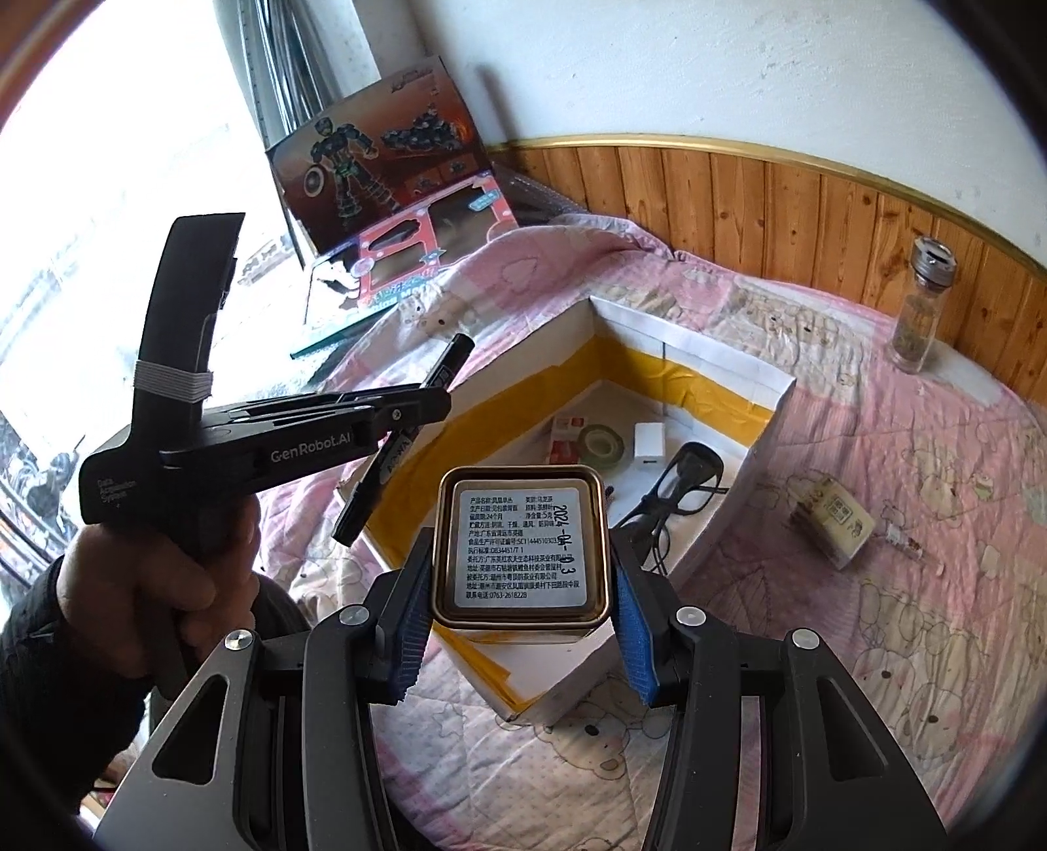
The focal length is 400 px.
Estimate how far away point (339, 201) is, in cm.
73.5
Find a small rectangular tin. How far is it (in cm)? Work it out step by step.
Pixel: (521, 550)
Edges: (434, 552), (608, 552)
Size in pixels = 608 - 434 = 174 px
Real size ≈ 4.7 cm
Depth = focal length · real size / size in pixels = 400 · 4.7 / 174 = 10.8 cm
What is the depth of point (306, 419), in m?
0.130
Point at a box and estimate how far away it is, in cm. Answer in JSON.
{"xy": [608, 361], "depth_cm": 43.8}
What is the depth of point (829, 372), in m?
0.400
